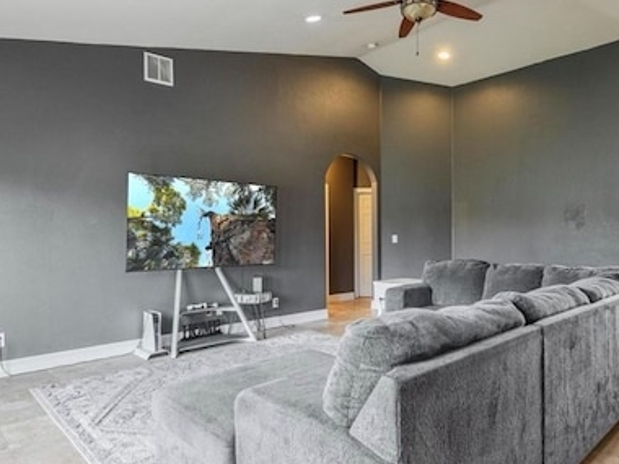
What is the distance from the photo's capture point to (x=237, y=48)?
213 inches

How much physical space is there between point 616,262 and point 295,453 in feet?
16.9

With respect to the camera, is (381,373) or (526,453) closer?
(381,373)

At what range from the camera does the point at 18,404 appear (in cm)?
360

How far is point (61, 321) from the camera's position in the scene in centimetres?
460

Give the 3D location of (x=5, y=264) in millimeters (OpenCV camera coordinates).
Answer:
(-2454, 265, 4354)

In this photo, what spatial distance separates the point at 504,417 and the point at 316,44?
4851 mm

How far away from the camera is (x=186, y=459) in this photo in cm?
216

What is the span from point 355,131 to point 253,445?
17.4 feet

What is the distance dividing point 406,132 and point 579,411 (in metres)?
5.33

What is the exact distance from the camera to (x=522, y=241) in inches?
252

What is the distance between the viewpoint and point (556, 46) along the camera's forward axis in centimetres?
557

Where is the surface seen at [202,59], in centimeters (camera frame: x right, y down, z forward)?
(-109, -181, 535)

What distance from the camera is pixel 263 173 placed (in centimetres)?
577

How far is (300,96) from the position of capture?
6060 millimetres

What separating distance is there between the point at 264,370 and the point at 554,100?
209 inches

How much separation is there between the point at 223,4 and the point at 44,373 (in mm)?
3368

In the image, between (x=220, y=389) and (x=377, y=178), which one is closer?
(x=220, y=389)

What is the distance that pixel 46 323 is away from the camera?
453cm

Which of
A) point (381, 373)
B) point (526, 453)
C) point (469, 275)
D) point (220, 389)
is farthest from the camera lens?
point (469, 275)

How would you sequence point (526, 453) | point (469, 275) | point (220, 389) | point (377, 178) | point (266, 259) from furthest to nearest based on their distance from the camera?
point (377, 178) → point (266, 259) → point (469, 275) → point (220, 389) → point (526, 453)

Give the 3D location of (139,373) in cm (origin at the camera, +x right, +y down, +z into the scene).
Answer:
(-134, 113, 415)

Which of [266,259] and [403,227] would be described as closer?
[266,259]
